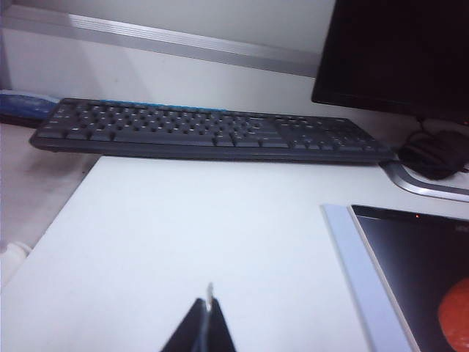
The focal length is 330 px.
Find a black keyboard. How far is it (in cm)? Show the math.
Position in the image: (206, 132)
Opposite edges: (42, 123), (390, 149)
Apparent size = sqrt((390 - 42)^2 + (149 - 123)^2) = 349 px
Physical size: about 42.9 cm
Distance from the camera = focal length * physical size / apparent size = 330 * 42.9 / 349 = 40.6 cm
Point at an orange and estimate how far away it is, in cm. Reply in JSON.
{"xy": [456, 316], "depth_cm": 24.0}
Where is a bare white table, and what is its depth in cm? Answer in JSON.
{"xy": [184, 235], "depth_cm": 27.5}
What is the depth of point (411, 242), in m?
0.311
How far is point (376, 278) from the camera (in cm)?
26.1
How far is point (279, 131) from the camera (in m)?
0.449
